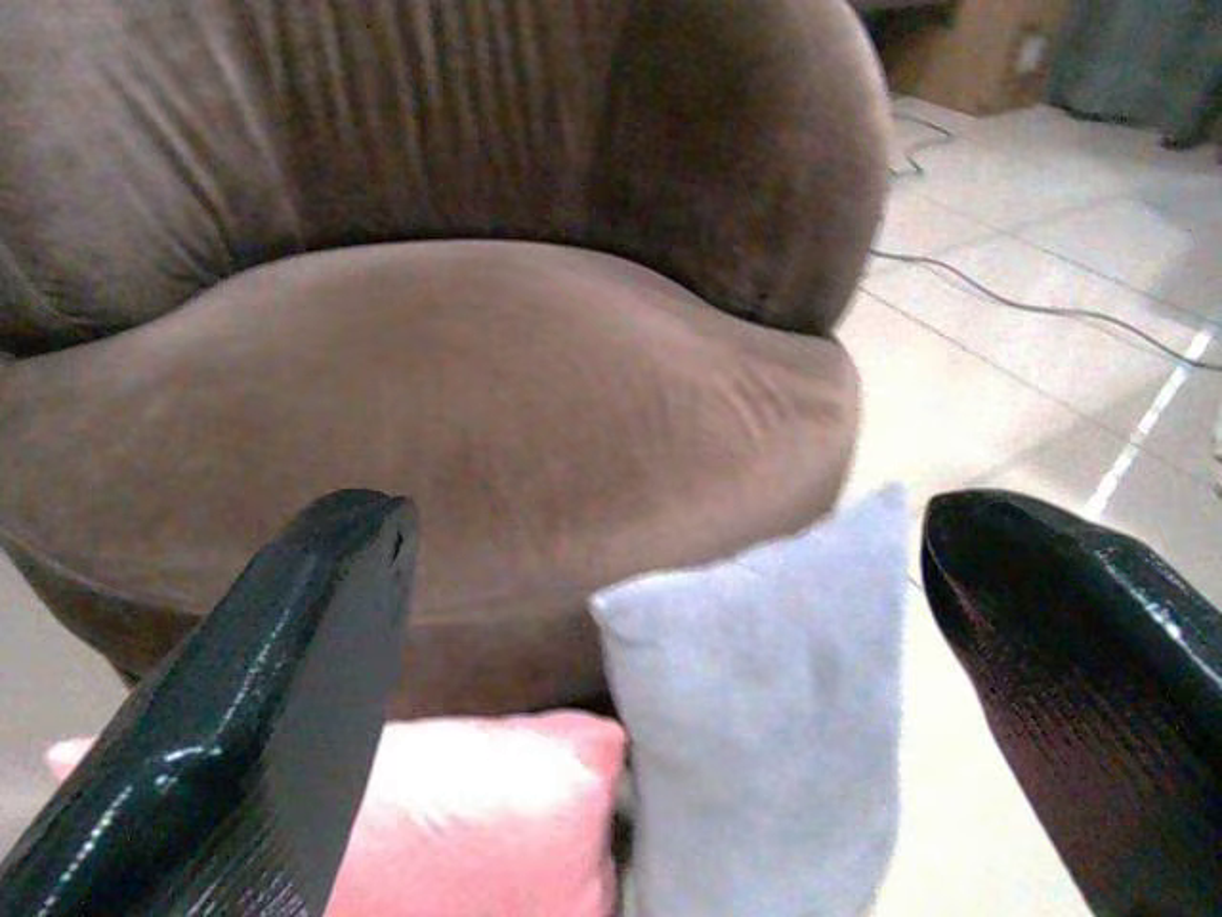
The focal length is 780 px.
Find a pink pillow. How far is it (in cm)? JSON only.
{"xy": [485, 812], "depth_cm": 52.4}
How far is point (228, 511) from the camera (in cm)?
51.3
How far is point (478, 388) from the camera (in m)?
0.592
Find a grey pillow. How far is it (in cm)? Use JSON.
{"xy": [753, 663], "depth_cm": 48.7}
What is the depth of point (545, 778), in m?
0.532
